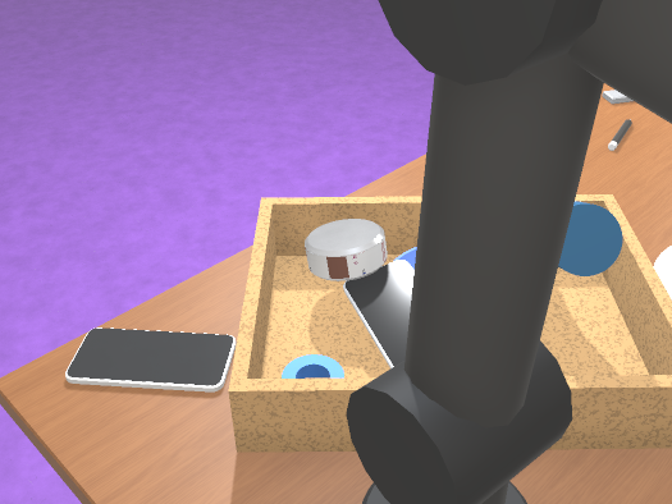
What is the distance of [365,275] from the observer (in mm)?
781

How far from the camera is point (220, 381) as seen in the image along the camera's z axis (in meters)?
0.727

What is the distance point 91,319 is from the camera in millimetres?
1968

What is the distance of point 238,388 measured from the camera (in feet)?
2.059

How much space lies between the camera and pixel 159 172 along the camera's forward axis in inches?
101.70

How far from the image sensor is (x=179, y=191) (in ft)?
8.131

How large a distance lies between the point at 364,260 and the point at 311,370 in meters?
0.124

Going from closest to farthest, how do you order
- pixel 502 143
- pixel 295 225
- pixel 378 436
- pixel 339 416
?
1. pixel 502 143
2. pixel 378 436
3. pixel 339 416
4. pixel 295 225

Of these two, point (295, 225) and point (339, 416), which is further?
point (295, 225)

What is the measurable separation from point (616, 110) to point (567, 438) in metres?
0.720

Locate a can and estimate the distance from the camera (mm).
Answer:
[346,250], 766 mm

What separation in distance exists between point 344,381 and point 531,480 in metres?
0.177

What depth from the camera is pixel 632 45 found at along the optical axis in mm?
283

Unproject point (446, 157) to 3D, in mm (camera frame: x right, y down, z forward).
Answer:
(52, -44, 358)

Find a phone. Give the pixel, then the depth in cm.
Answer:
(152, 360), 75.3 cm

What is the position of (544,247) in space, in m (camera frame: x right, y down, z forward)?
(0.103, -0.002, 0.374)

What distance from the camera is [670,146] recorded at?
43.66 inches

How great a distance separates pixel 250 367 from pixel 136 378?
0.142 meters
